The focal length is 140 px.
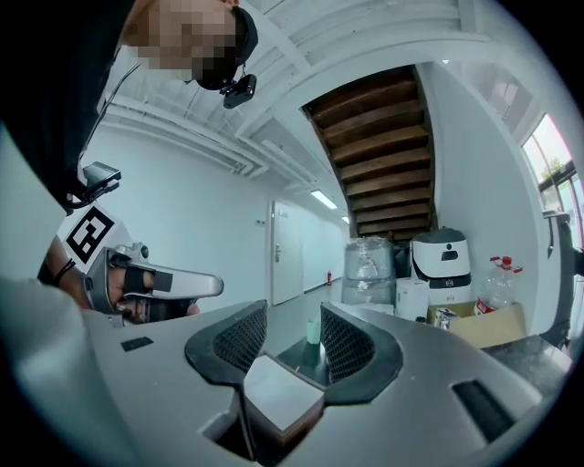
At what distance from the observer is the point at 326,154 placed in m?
1.510

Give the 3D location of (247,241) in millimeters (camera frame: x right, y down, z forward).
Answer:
(-683, 86, 2064)

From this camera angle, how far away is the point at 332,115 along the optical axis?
116.3 cm

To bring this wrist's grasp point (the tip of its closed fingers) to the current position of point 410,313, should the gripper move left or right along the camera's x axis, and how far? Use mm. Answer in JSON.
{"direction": "right", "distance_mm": 788}

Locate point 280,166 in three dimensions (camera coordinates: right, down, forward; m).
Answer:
(-0.191, -1.143, 2.129)

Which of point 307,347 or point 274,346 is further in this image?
point 274,346

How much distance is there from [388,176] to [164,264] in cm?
281.5

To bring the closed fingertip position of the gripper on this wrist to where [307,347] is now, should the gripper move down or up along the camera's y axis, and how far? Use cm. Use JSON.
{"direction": "down", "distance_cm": 37.3}

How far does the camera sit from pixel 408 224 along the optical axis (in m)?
1.774

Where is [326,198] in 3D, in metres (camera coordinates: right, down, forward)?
(0.761, -0.837, 2.986)

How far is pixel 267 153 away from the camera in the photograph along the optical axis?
1667 mm

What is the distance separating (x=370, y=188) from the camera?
1.626 meters

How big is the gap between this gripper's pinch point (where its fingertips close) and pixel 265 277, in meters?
2.296

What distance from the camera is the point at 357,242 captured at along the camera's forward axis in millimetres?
1380

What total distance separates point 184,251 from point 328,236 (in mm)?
3786

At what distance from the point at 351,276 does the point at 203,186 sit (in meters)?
2.093

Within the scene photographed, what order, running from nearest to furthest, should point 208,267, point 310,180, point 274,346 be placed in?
point 274,346 → point 208,267 → point 310,180

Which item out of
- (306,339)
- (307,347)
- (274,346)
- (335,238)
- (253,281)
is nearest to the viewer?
(307,347)

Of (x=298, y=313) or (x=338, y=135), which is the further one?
(x=298, y=313)

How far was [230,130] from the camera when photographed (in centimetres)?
149.8

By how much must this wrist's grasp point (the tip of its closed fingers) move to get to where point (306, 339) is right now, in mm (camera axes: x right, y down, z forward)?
(65, 379, 386)

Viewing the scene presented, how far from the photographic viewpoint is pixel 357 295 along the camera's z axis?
4.121 ft

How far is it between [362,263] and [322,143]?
1.398 meters

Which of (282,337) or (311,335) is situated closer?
(311,335)

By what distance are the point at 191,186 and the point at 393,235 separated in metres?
3.016

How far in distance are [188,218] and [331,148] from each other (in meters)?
1.934

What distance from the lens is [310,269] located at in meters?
3.309
